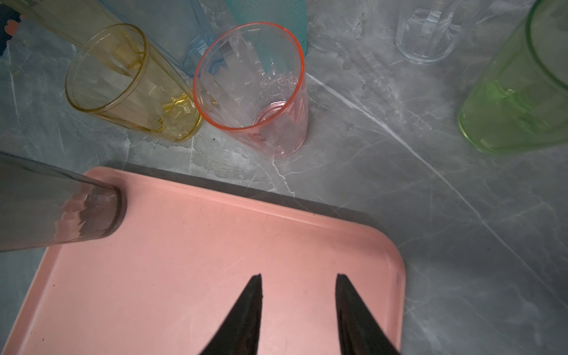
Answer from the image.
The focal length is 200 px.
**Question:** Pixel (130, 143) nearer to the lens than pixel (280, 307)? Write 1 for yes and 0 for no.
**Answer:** 0

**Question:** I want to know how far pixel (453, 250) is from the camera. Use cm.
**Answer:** about 16.8 cm

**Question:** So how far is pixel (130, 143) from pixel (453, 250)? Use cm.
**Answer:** about 38.1 cm

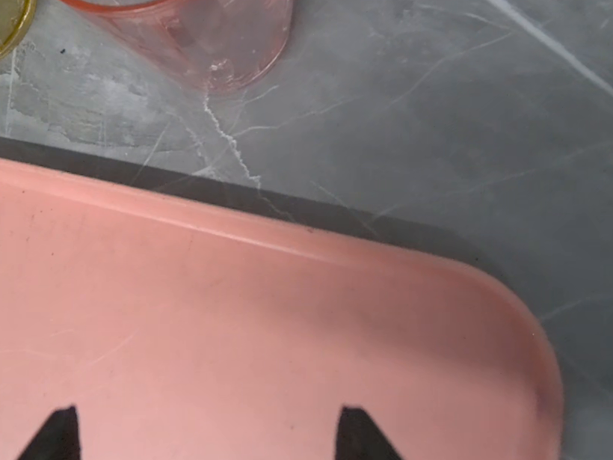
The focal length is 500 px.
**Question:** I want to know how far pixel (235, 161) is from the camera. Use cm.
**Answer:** about 20.9 cm

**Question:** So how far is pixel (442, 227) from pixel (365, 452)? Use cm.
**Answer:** about 12.1 cm

